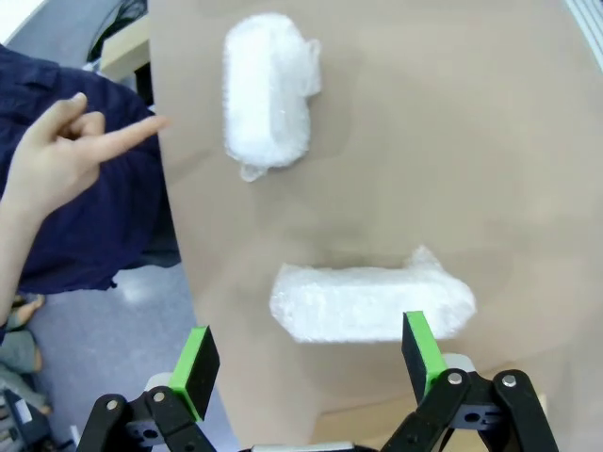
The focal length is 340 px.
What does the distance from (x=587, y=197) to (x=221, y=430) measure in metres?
1.596

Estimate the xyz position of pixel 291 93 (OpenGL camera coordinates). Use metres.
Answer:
(-0.013, 0.134, -0.315)

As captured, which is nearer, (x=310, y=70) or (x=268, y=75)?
(x=268, y=75)

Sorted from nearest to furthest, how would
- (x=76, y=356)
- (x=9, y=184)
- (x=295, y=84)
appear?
(x=9, y=184), (x=295, y=84), (x=76, y=356)

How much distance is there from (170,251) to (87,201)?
29.7 centimetres

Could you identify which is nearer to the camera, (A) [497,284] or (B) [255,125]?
(B) [255,125]

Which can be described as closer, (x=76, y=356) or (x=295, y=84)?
(x=295, y=84)

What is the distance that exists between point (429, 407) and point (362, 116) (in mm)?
330

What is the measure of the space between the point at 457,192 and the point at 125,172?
454 millimetres

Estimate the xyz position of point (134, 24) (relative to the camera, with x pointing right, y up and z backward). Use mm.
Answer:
(-755, 915, -1188)

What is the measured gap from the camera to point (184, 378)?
106 millimetres

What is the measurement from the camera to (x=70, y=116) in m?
0.230

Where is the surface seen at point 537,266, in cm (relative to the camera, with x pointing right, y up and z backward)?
(26.0, -3.8, -32.0)

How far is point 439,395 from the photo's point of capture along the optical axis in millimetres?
84

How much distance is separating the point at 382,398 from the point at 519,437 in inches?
12.78

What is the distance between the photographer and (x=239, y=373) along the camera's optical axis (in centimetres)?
38.6

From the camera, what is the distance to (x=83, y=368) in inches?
63.05

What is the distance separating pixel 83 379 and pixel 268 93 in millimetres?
2091

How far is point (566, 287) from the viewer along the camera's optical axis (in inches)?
12.26

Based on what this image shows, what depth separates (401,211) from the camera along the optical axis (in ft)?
1.151

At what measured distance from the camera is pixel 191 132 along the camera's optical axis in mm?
398

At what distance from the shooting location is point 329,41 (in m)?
0.366

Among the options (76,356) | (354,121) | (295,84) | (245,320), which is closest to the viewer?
(295,84)
